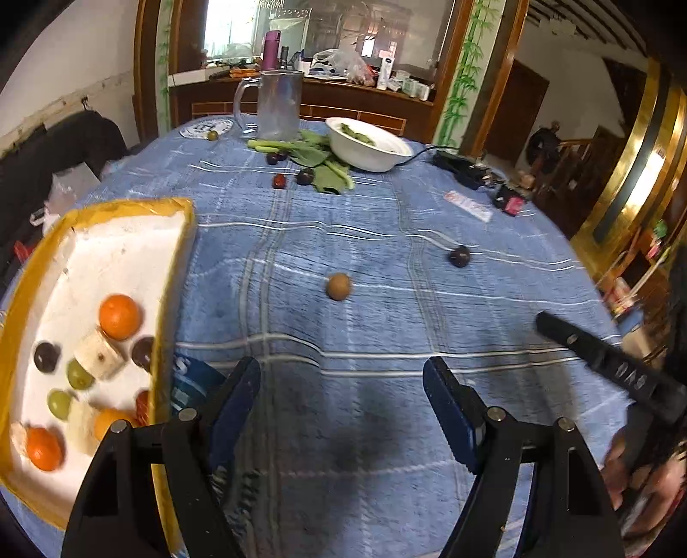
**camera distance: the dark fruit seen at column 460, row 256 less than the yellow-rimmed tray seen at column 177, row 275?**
No

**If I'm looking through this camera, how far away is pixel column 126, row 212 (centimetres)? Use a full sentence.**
The z-distance from the camera to pixel column 126, row 212 is 20.5 cm.

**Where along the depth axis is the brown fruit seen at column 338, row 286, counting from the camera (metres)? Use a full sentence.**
Seen from the camera, the brown fruit seen at column 338, row 286 lies at a depth of 0.210 m.

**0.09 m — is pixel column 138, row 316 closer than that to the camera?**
No

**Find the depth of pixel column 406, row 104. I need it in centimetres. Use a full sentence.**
From the lens, pixel column 406, row 104 is about 87.4 cm away.

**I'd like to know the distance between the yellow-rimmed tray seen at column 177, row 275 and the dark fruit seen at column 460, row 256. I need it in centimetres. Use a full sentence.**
The segment joining the yellow-rimmed tray seen at column 177, row 275 and the dark fruit seen at column 460, row 256 has a length of 27.6 cm.

